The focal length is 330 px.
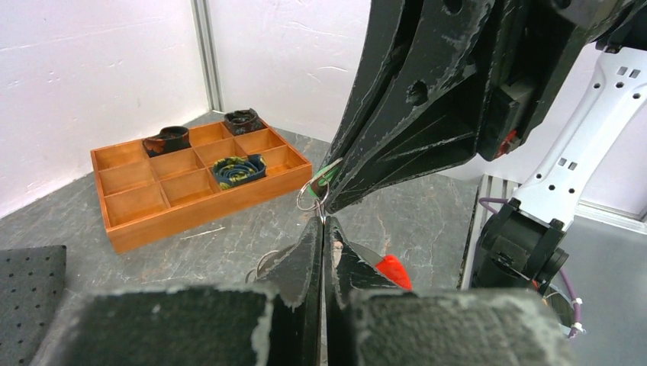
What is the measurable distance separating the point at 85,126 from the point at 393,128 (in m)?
0.732

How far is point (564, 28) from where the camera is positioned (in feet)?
0.319

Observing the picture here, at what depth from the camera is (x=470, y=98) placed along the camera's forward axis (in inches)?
5.05

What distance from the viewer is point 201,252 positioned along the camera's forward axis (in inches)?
19.76

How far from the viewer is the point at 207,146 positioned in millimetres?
671

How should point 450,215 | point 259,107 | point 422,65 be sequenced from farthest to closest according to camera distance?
point 259,107
point 450,215
point 422,65

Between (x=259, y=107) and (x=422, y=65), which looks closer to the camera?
(x=422, y=65)

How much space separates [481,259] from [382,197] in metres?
0.227

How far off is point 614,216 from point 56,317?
90.9 centimetres

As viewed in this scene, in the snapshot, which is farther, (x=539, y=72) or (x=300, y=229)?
(x=300, y=229)

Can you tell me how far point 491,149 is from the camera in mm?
149

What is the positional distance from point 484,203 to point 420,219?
0.441 ft

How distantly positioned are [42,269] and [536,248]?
0.597 metres

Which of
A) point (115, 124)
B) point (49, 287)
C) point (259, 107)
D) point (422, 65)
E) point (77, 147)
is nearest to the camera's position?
point (422, 65)

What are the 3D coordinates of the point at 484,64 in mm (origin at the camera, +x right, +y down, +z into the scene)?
(51, -39, 107)

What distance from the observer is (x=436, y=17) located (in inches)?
3.87

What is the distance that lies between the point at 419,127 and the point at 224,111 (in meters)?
0.870

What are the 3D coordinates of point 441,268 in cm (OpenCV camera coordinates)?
(17.2, 12.8, 50.1)

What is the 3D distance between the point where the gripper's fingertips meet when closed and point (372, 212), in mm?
457

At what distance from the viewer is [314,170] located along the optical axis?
2.289 feet

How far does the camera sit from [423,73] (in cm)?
11.1

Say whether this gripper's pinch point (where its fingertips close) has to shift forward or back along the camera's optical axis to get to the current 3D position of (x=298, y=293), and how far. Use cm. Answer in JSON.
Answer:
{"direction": "back", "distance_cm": 8.2}

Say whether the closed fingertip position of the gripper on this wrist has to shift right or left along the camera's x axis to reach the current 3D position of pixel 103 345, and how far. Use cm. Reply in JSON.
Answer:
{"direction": "left", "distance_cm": 1.9}

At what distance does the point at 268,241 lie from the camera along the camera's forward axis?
52.8 cm

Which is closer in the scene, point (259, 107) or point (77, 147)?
point (77, 147)

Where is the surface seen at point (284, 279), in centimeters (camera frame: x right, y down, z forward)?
(-1.1, 2.3, 8.0)

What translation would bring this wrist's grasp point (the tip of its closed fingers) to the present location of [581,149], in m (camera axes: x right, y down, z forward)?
(0.272, -0.055, 0.200)
